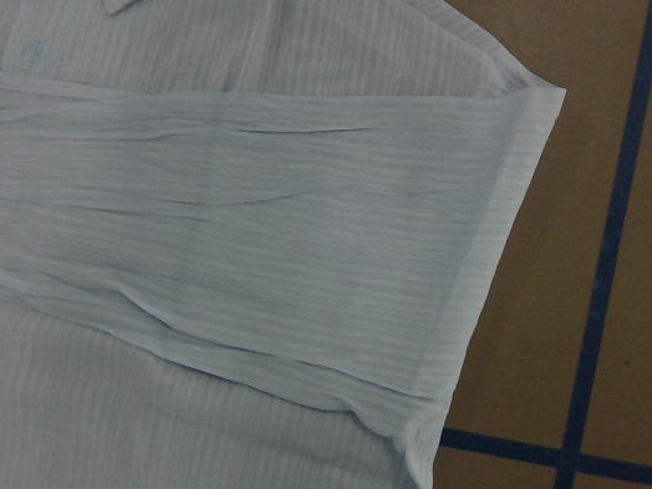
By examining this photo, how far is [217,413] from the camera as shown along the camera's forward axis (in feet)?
0.994

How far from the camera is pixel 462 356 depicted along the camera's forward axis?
0.295 m

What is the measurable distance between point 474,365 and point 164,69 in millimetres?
230

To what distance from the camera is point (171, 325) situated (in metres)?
0.306

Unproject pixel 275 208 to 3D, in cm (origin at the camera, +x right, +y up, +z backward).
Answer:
(-2.7, 1.9, -30.7)

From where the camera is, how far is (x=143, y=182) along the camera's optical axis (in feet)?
1.013

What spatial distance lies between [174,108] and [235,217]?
6.6 cm

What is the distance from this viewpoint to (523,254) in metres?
0.306

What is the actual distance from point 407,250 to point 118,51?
0.188 metres

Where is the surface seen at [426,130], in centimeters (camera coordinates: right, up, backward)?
(5.4, 6.1, -30.5)

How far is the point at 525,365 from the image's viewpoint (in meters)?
0.304

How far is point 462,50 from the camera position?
30.8cm

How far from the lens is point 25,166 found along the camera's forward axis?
0.309m

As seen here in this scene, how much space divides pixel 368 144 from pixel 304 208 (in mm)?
49

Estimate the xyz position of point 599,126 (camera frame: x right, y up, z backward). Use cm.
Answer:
(14.9, 6.5, -30.8)

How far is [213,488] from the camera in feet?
0.997

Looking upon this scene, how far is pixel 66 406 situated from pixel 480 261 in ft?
0.744

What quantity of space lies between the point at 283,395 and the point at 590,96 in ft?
0.757
